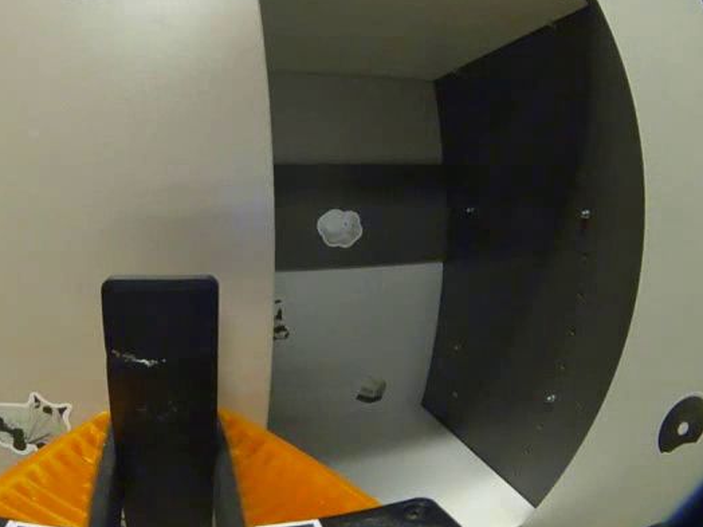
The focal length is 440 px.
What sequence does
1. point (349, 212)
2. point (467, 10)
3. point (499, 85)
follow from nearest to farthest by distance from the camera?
point (467, 10), point (499, 85), point (349, 212)

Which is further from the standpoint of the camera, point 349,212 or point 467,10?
point 349,212

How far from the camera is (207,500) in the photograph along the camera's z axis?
0.368 feet

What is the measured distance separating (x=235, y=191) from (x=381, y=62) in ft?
1.14

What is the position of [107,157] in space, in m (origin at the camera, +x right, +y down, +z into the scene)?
(-0.075, -0.039, 0.115)

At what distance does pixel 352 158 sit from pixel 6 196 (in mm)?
404

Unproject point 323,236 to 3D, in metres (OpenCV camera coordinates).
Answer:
(-0.031, -0.034, 0.490)

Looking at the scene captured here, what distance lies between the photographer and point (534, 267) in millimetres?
362

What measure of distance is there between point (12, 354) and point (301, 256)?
381 mm

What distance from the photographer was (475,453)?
1.368 ft

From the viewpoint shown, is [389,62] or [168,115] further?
[389,62]

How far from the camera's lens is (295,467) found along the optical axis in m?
0.11

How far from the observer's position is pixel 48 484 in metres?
0.08

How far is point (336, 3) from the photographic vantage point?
0.25 meters

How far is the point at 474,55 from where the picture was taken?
372 mm

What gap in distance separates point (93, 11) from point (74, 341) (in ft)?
0.45

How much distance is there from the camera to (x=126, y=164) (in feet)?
0.39

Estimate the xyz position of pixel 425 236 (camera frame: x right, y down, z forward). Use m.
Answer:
(0.092, -0.034, 0.521)

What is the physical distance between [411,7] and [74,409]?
13.45 inches

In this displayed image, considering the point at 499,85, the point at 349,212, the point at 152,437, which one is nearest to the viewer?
the point at 152,437

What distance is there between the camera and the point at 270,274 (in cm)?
13.9

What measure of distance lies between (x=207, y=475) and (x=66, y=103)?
144 mm

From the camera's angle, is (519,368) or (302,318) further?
(302,318)
